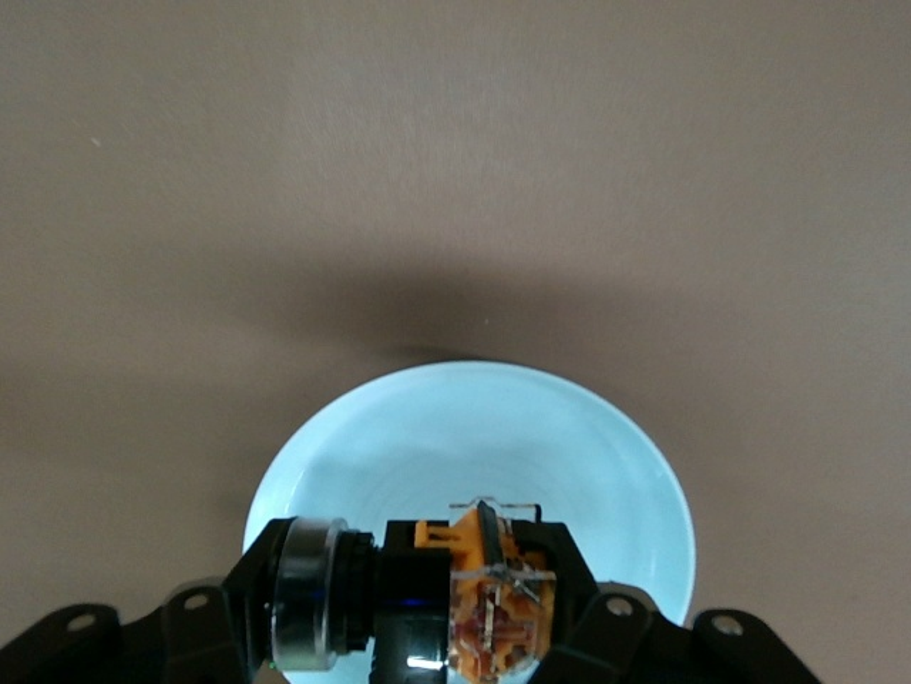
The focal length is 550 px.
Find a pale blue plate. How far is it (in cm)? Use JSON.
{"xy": [570, 443], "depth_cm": 23.0}
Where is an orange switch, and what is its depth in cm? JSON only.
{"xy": [476, 593], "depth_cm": 12.3}
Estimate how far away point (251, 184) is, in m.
0.208
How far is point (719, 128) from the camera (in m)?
0.204
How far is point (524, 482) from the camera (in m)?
0.235
